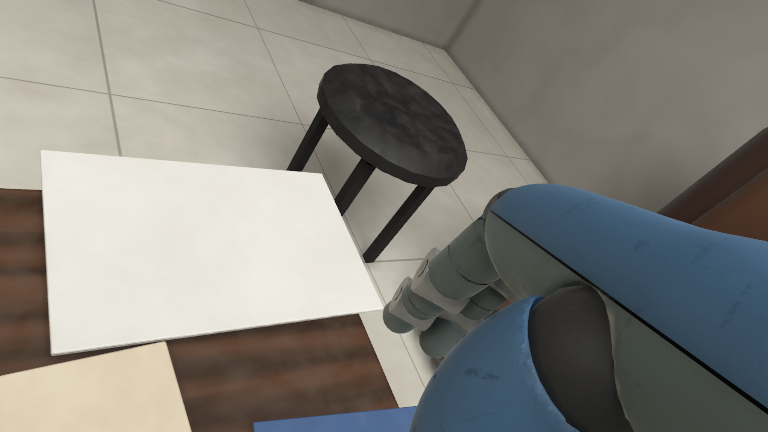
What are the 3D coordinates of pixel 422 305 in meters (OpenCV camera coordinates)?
(0.021, 0.050, 0.267)

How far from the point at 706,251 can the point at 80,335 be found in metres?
0.584

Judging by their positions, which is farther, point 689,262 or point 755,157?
point 755,157

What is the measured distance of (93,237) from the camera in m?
0.595

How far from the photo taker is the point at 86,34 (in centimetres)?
143.5

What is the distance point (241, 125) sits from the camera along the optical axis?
1525 mm

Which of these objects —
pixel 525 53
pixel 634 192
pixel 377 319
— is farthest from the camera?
pixel 525 53

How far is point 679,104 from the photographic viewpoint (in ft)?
6.677

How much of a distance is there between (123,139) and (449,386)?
1335 millimetres

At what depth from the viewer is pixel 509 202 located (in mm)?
176

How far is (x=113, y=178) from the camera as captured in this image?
2.191ft

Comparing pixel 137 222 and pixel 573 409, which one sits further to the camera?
pixel 137 222

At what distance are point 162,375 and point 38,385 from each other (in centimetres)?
11.2

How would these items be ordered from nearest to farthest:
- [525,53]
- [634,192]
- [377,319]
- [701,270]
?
[701,270] → [377,319] → [634,192] → [525,53]

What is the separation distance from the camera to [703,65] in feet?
6.459

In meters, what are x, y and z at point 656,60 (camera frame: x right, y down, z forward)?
(1.196, -0.682, 2.108)

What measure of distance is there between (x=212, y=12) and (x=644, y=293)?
2.115 m

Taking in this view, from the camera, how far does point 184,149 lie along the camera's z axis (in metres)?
1.327

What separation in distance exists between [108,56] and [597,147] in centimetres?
204.7

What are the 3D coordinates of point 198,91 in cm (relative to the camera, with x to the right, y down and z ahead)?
(-59.0, -39.6, 152.8)

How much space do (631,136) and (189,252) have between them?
6.923 ft

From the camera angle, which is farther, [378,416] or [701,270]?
[378,416]

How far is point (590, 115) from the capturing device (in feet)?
7.665
